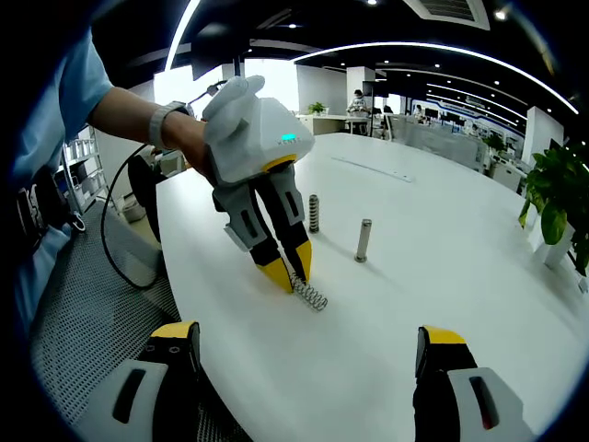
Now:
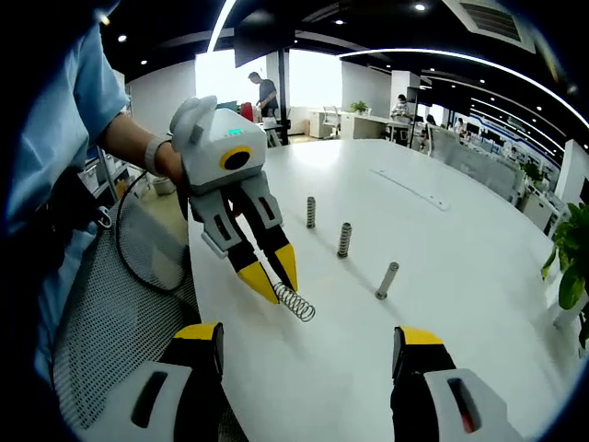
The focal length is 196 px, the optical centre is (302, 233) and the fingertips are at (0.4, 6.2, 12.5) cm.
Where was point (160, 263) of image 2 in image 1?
[133, 266]
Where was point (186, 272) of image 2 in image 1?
[160, 274]
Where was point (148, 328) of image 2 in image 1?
[125, 328]
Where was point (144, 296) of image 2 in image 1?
[120, 296]
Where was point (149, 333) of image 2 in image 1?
[126, 333]
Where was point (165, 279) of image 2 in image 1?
[138, 280]
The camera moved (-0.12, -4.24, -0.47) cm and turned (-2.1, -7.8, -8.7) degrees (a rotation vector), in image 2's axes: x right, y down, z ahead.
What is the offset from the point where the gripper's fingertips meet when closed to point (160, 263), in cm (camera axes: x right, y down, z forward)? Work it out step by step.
Same point in image 1: (133, 266)
Lens distortion: too large to triangulate
Depth by eye ≈ 24.3 cm
Right of the camera ≈ -22.0 cm
Down from the camera ≈ 4.7 cm
From the fingertips = (right, down, depth) - fingertips = (-22.0, 4.7, 24.3) - (0.4, 6.2, 12.5) = (-22.4, -1.5, 11.8) cm
If I closed now, would that point be between the fingertips? no
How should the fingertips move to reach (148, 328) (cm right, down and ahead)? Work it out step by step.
Same point in image 1: (125, 328)
Lens distortion: too large to triangulate
Depth by eye ≈ 15.3 cm
Right of the camera ≈ -17.7 cm
Down from the camera ≈ 10.9 cm
From the fingertips = (right, down, depth) - fingertips = (-17.7, 10.9, 15.3) - (0.4, 6.2, 12.5) = (-18.1, 4.7, 2.8) cm
If I closed now, would that point be between the fingertips? no
